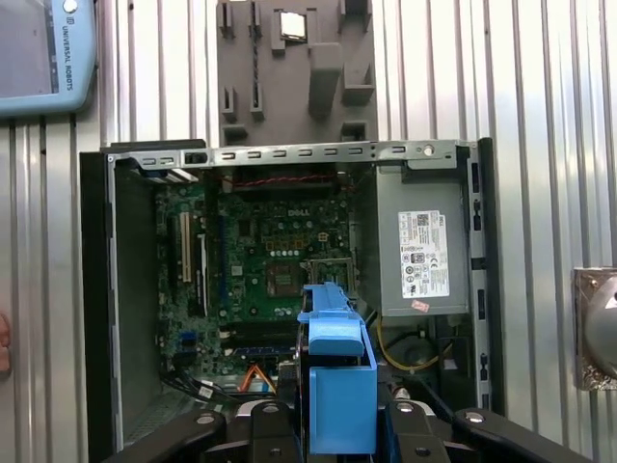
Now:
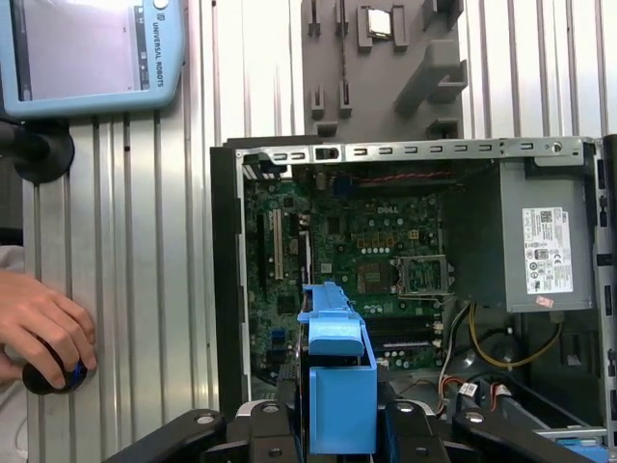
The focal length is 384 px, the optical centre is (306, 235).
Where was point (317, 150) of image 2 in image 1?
[187, 155]
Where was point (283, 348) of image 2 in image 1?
[193, 350]
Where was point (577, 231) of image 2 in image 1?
[455, 235]
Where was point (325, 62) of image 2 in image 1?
[239, 65]
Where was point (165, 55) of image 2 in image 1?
[74, 59]
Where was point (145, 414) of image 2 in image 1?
[59, 416]
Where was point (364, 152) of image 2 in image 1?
[233, 157]
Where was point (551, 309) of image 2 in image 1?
[429, 313]
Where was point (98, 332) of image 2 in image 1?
[14, 334]
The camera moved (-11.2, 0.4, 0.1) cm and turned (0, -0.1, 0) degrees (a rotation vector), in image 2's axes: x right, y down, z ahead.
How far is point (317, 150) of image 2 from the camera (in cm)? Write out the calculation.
Match in image 1: (187, 155)
Lens distortion: small
With the camera's turn undone = (187, 155) rotated by (0, 0.1, 0) degrees = (188, 155)
Disparity in x = 188 - 317 = -129 px
Pixels from centre = 188 - 306 = -118 px
Depth = (focal length * move right - pixels from centre * move ahead) / disparity = (384 * (-11.2) - (-118) * 0.1) / (-129) = (-4300.8 - (-11.8)) / (-129) = -4289 / (-129) = 33.2 cm
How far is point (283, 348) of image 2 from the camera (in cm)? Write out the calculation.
Match in image 1: (193, 350)
Lens distortion: small
With the camera's turn undone = (193, 350) rotated by (0, 0.1, 0) degrees = (194, 350)
Disparity in x = 194 - 283 = -89 px
Pixels from centre = 194 - 306 = -112 px
Depth = (focal length * move right - pixels from centre * move ahead) / disparity = (384 * (-11.2) - (-112) * 0.1) / (-89) = (-4300.8 - (-11.2)) / (-89) = -4289.6 / (-89) = 48.2 cm
